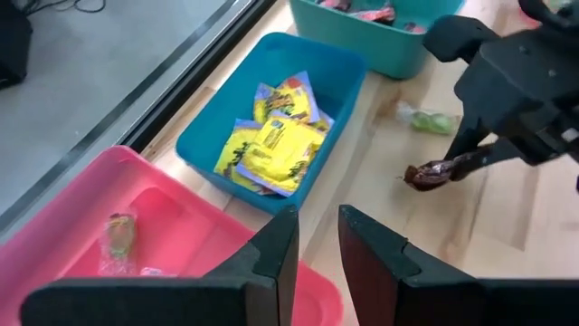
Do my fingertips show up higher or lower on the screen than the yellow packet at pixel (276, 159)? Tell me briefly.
In the photo, the fingertips appear lower than the yellow packet at pixel (276, 159).
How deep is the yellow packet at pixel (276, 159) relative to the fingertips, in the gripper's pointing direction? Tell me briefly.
About 18.8 cm along the axis.
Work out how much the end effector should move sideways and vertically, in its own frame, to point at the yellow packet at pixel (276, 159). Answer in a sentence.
To line the gripper up with the yellow packet at pixel (276, 159) in its own frame, it should move 2.7 cm to the left and 4.1 cm down.
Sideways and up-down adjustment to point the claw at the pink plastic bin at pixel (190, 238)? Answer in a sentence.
Jog 11.2 cm to the left and 11.3 cm down.
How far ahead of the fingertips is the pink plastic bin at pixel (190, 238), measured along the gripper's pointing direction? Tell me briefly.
Approximately 15.3 cm.
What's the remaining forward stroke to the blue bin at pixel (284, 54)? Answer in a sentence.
I'd say 27.6 cm.
